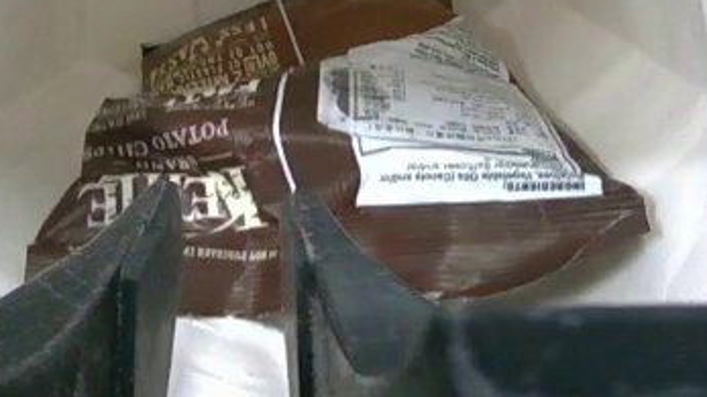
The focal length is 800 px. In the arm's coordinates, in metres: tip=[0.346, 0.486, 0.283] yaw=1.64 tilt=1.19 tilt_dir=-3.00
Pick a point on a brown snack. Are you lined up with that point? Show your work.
Brown snack: at (272, 37)
Where the gripper would land, going straight down: (344, 295)
Gap right in the picture ≈ -0.019 m
Gap up in the picture ≈ 0.092 m
Picture right, in the arm's axes = (cos(yaw), sin(yaw)) = (cos(1.64), sin(1.64)) = (-0.069, 0.998)
Picture up, in the arm's axes = (-sin(yaw), cos(yaw)) = (-0.998, -0.069)
Move = gap right * picture right + gap up * picture up = -0.019 * (-0.069, 0.998) + 0.092 * (-0.998, -0.069) = (-0.091, -0.025) m
Target = tip + move = (0.346, 0.486) + (-0.091, -0.025) = (0.255, 0.461) m
Length of the move = sqrt((-0.091)^2 + (-0.025)^2) = 0.094 m
Lined up (within 0.02 m)? 0.094 >= 0.02, so no
